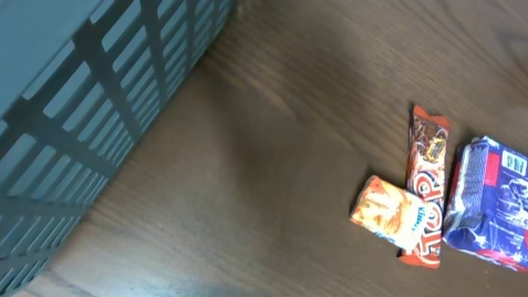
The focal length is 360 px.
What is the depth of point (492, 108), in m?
0.460
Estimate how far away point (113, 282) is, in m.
0.328
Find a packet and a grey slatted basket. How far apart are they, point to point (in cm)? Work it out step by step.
Packet: pixel (430, 126), depth ≈ 40.8 cm
Grey slatted basket: pixel (27, 176), depth ≈ 17.2 cm
Difference in the image plane ≈ 28.8 cm
Depth difference = 40.8 - 17.2 = 23.6 cm
Distance = sqrt(difference in the image plane^2 + depth difference^2) = sqrt(28.8^2 + 23.6^2) = 37.2 cm
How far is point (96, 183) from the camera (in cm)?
29.0
